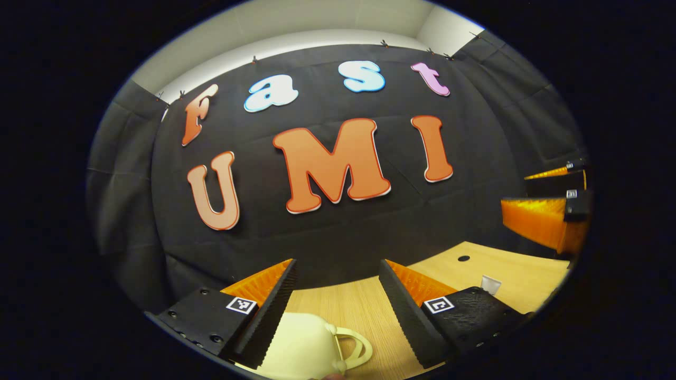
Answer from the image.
<question>Estimate the distance from the camera to the spot at column 311, row 287. (Unit: centimetres) No need to be exact. Just the number.</question>
<answer>62</answer>
<question>How far does the camera sit from the spot at column 367, row 65? (Unit: centimetres) No need to be exact. Just the number.</question>
<answer>58</answer>
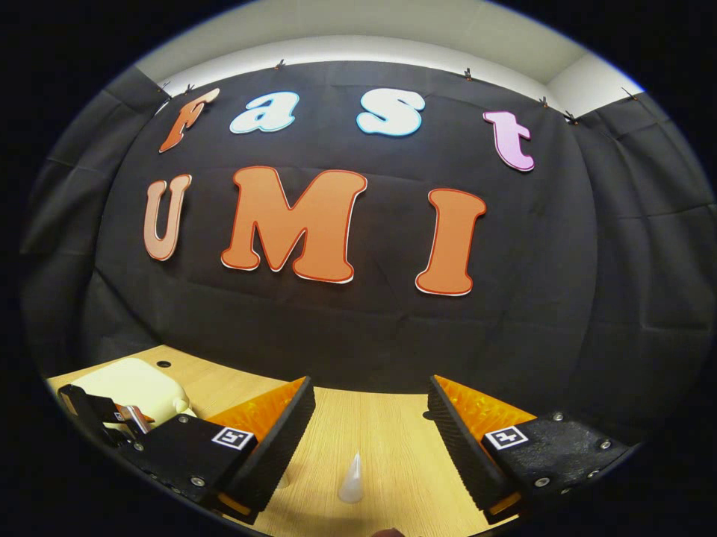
<question>Estimate the distance from the camera to the spot at column 398, row 144. (Unit: centimetres) No need to be exact. Just the number.</question>
<answer>57</answer>
<question>How far does the camera sit from the wooden table at pixel column 396, row 418? (Unit: centimetres) No need to be exact. Just the number.</question>
<answer>50</answer>
